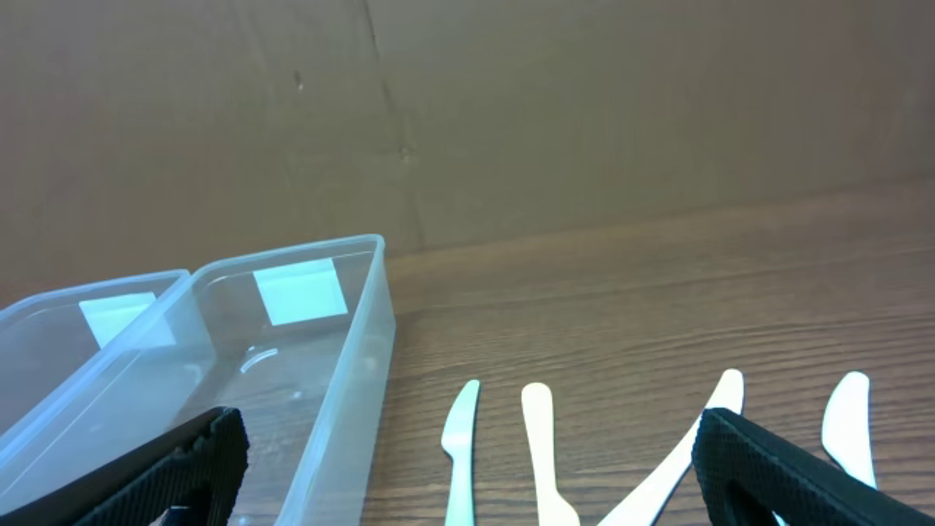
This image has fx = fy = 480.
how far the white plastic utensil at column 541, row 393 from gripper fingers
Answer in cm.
The gap from the gripper tips to the white plastic utensil at column 541, row 393 is around 28.2cm.
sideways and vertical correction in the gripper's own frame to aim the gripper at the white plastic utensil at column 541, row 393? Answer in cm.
The in-plane displacement from the gripper axis to the white plastic utensil at column 541, row 393 amounts to 5.8cm to the right and 17.1cm down.
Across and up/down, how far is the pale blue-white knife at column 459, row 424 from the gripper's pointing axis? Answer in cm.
The alignment correction needed for the pale blue-white knife at column 459, row 424 in the gripper frame is 0.4cm to the left and 18.3cm down.
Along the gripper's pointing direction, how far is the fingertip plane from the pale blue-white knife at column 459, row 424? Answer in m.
Depth-wise, along the approach, the pale blue-white knife at column 459, row 424 lies in front of the fingers by 0.196m.
